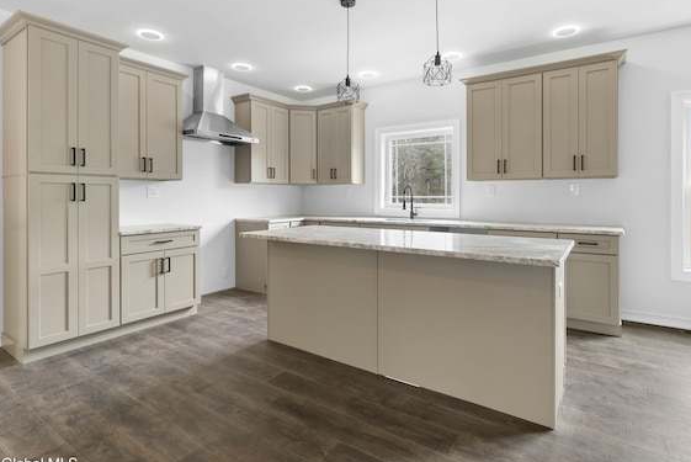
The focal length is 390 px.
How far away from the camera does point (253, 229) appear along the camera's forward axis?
494 centimetres

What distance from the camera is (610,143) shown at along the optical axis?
352 centimetres

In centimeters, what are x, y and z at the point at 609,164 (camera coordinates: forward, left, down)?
(354, -240, -61)

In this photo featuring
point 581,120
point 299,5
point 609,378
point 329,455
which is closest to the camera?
point 329,455

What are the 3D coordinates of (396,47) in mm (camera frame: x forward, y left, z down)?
(3936, -512, -1864)

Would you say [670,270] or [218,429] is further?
[670,270]

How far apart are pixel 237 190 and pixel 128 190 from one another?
56.1 inches

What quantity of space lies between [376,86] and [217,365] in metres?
4.10

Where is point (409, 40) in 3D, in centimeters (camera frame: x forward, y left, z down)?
(375, -62, -185)

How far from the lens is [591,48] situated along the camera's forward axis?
3905 millimetres

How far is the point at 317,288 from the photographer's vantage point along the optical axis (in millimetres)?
2892

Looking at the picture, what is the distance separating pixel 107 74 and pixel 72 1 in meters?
0.57

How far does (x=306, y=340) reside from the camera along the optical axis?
2.98m

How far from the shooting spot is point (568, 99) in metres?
3.66

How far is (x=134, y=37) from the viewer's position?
3.71 m

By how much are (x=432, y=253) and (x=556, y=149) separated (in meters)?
2.47

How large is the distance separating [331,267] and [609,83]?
302 cm

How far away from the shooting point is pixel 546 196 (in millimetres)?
4132

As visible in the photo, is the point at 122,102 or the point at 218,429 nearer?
the point at 218,429

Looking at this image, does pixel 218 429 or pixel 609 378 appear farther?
pixel 609 378

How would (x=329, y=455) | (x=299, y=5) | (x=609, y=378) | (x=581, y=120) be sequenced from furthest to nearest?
(x=581, y=120) > (x=299, y=5) > (x=609, y=378) > (x=329, y=455)

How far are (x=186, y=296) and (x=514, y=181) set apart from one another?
12.0ft

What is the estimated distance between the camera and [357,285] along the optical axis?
8.74 feet
